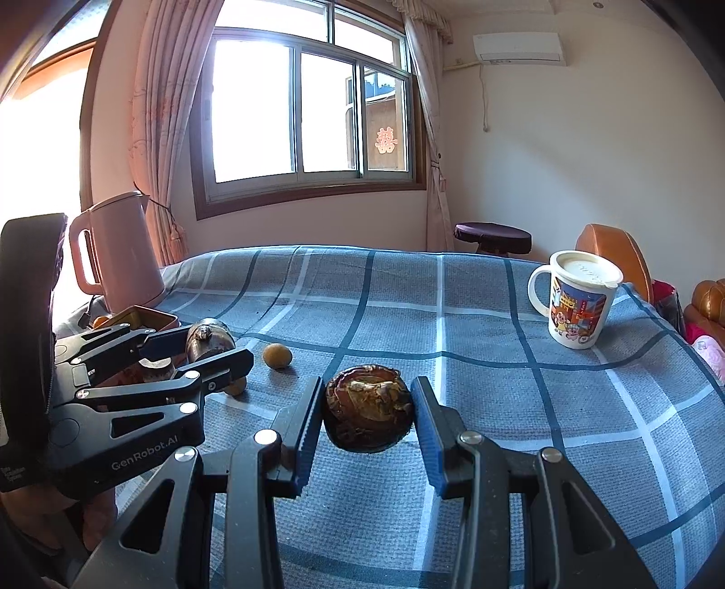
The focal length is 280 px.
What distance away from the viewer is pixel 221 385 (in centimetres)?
13.2

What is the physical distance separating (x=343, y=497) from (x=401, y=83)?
2.56 m

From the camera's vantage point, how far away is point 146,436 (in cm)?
7.1

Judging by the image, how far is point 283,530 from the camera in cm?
12.2

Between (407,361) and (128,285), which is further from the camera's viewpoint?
(128,285)

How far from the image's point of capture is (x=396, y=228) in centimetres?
207.5

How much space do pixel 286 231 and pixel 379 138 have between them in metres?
1.12

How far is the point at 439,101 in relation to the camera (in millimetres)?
1817

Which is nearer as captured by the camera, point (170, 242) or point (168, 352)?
point (168, 352)

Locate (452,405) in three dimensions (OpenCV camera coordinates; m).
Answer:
(0.068, 0.073, 0.203)

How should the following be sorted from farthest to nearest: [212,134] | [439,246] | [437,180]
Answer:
[439,246]
[437,180]
[212,134]

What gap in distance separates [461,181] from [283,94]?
5.603 feet

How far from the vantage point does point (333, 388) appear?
0.365ft

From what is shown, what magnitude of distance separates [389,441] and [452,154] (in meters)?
2.66

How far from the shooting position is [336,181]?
1.62 m

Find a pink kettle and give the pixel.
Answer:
(118, 254)

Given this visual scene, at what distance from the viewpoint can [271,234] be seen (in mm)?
1347

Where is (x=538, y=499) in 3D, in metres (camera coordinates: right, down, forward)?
(0.047, 0.051, 0.051)
